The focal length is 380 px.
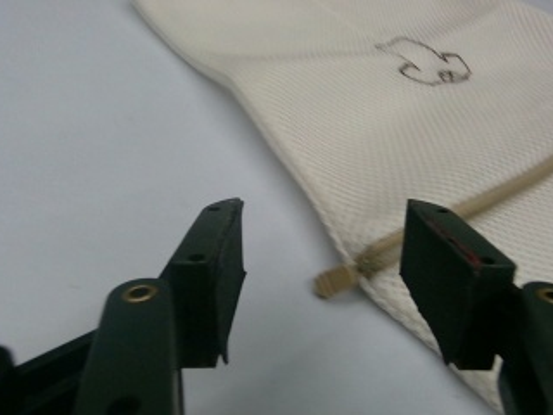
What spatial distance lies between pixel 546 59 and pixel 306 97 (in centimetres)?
21.2

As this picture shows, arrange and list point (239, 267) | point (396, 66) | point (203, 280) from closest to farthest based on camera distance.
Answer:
point (203, 280) → point (239, 267) → point (396, 66)

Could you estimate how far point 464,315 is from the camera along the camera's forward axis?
0.237ft

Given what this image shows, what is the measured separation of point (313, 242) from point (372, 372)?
0.058 m

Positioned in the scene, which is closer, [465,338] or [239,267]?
[465,338]

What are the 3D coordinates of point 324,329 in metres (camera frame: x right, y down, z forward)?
(0.018, 0.047, 0.143)

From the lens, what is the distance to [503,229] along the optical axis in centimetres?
18.2

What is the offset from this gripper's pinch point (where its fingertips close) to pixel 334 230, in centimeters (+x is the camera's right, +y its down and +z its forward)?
(1.3, 0.3, 5.6)

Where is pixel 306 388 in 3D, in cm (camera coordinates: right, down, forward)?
(1.1, 6.3, 13.0)

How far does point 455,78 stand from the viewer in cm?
25.9

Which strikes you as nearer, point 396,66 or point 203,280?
point 203,280

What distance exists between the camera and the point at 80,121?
205mm

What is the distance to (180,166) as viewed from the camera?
0.191 meters

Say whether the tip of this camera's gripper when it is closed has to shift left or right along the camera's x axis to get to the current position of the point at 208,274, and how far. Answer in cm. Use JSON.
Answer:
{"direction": "left", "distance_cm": 2.6}

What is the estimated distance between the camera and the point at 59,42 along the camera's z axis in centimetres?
25.2

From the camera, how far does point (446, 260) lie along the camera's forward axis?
0.256ft

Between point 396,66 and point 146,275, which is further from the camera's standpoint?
point 396,66

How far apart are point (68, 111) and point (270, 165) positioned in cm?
11.7

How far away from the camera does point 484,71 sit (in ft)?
0.884

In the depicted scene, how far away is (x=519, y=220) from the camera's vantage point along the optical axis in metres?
0.186

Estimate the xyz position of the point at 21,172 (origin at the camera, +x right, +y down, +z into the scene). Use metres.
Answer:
(-0.121, -0.017, 0.180)

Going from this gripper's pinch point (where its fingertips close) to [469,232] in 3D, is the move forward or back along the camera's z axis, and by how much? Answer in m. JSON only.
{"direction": "back", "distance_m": 0.033}

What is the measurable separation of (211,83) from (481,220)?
0.172m

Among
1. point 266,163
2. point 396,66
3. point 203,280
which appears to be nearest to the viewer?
point 203,280

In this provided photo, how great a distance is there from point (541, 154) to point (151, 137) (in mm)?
224

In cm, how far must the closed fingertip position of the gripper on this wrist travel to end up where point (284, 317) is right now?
4.8

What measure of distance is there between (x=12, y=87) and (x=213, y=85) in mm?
114
